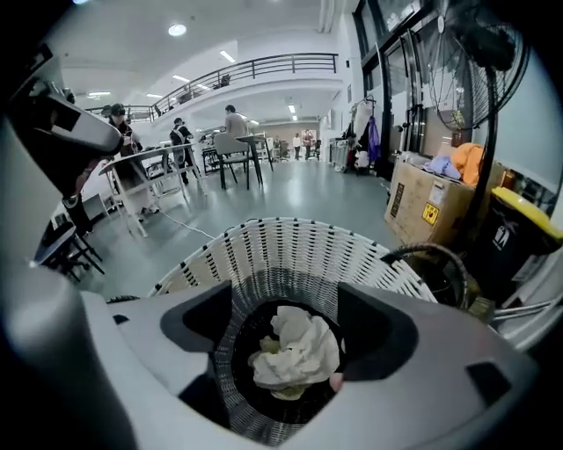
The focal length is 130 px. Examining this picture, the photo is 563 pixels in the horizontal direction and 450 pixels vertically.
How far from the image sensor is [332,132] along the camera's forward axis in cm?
368.6

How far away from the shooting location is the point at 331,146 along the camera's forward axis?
3732 mm

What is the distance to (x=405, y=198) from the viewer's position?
0.698 metres

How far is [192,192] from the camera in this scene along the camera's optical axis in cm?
203.5

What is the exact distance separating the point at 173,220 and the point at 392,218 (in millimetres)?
2062

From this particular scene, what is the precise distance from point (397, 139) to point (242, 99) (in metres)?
5.026

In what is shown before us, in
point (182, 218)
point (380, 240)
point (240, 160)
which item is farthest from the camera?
point (240, 160)

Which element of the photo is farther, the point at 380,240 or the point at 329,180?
the point at 329,180

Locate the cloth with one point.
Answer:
[298, 352]

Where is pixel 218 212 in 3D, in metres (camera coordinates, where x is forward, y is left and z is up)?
(1.288, 0.674, 0.092)

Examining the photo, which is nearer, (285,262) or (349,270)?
(349,270)

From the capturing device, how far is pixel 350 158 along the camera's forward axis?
8.215 ft

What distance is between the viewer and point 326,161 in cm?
414.3

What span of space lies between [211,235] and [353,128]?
3.623m

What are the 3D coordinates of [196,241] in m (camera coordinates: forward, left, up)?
(0.890, 0.656, -0.151)

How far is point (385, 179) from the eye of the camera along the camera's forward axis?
210.5 centimetres

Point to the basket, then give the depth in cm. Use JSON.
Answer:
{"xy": [290, 237], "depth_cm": 29.0}

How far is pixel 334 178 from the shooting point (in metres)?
2.192

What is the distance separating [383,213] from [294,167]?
110.64 inches
